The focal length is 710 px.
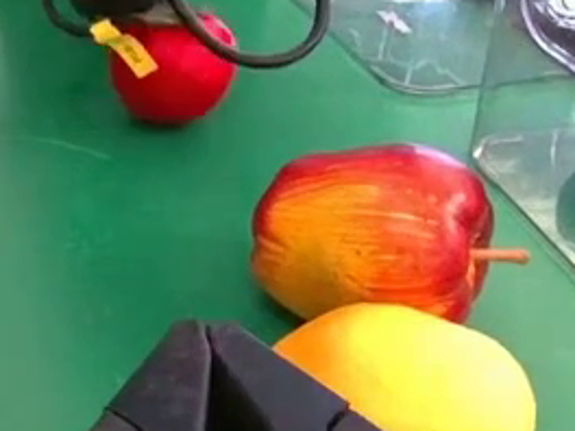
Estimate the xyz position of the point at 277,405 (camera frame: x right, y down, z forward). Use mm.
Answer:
(-1, 20, 76)

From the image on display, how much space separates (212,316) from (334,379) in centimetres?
8.5

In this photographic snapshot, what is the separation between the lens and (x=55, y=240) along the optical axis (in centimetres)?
31.4

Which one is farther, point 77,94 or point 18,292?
point 77,94

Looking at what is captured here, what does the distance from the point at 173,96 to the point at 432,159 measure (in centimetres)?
15.7

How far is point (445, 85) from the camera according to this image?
0.47 m

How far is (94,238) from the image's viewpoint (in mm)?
319

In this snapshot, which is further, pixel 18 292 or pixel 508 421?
pixel 18 292

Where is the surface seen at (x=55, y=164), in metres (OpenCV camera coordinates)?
(-0.124, -0.028, 0.366)

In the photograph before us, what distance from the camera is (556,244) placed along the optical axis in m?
0.36

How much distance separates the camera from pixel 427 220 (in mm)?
253

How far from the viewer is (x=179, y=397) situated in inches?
2.97

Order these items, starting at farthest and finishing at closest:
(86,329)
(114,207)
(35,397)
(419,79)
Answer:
1. (419,79)
2. (114,207)
3. (86,329)
4. (35,397)

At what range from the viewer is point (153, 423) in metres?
0.07

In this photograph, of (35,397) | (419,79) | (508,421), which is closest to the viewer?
(508,421)

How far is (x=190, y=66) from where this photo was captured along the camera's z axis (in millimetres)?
370

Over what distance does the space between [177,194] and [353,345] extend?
16.1 centimetres

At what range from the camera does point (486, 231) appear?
0.914ft

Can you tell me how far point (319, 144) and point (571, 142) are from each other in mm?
144

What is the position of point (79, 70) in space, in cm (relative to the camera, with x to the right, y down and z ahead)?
(-13.9, -9.7, 45.9)

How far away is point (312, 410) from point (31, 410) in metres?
0.19

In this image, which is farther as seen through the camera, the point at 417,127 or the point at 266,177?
the point at 417,127

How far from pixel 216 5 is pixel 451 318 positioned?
15.54 inches
